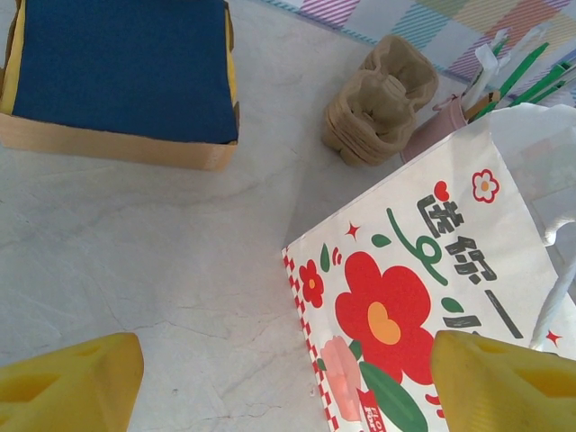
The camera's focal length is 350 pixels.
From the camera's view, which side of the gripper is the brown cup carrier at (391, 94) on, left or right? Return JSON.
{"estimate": "right"}
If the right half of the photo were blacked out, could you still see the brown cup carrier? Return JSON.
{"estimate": "no"}
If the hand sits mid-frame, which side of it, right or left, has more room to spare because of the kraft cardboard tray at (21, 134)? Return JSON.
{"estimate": "right"}
